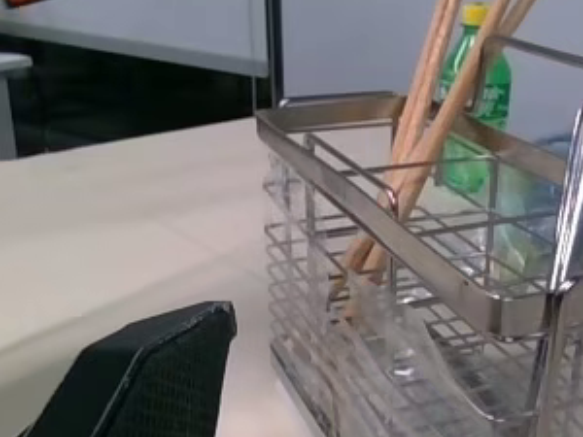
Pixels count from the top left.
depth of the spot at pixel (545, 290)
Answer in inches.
~7.0 inches
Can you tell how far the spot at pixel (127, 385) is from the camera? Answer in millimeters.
~73 millimeters
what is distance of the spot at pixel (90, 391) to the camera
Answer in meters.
~0.073 meters
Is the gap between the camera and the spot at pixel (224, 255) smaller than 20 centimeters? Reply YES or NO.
NO
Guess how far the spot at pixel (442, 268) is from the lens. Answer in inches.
~7.9 inches
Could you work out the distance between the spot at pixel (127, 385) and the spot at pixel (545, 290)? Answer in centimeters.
~13.0 centimeters
